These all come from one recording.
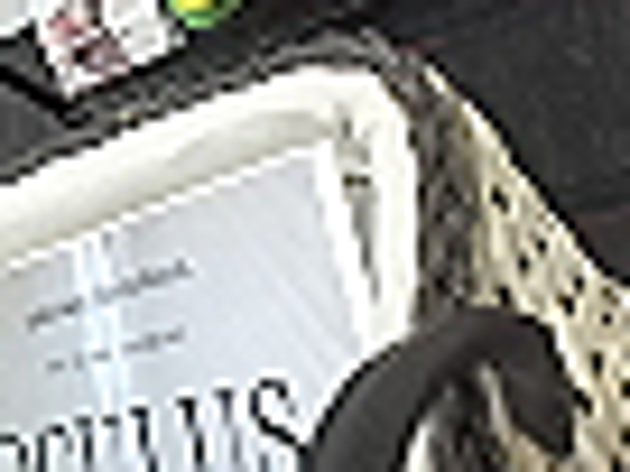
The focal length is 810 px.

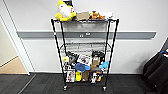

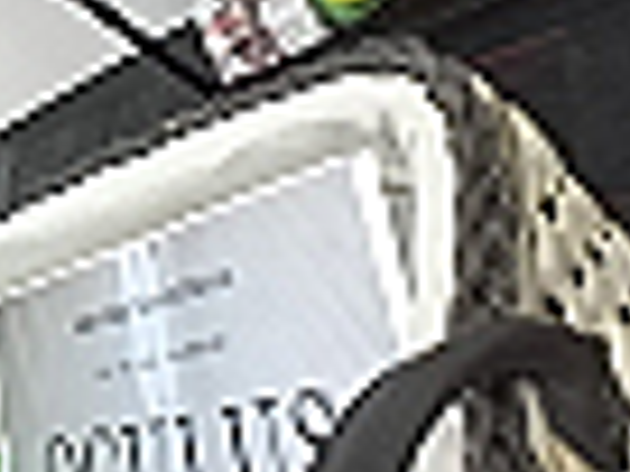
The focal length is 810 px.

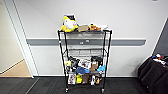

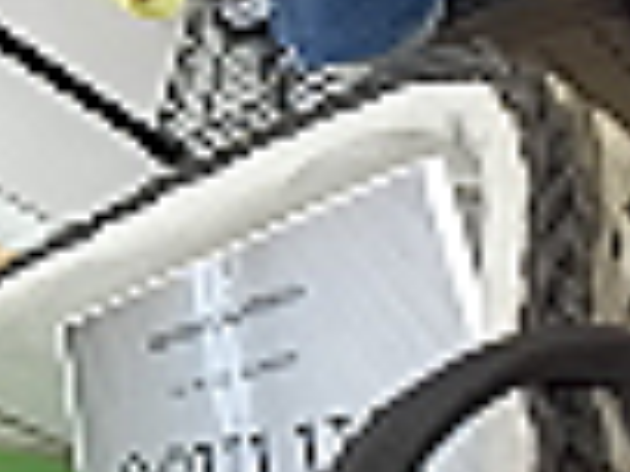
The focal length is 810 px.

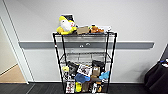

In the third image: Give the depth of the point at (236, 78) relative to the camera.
124.6 centimeters
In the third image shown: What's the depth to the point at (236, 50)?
124.0 centimeters
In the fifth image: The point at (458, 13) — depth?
81.6 centimeters
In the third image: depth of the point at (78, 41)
174.9 centimeters
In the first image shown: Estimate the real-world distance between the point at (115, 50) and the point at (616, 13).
58.2 centimeters
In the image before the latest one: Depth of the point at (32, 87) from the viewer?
155.9 centimeters
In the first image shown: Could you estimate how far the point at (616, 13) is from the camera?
96.3 centimeters
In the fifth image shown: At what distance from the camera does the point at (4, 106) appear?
161.2 centimeters
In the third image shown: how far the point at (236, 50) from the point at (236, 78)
4.2 centimeters
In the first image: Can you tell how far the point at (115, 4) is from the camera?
99.4 centimeters
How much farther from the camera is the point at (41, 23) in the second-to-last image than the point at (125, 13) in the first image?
40.6 centimeters
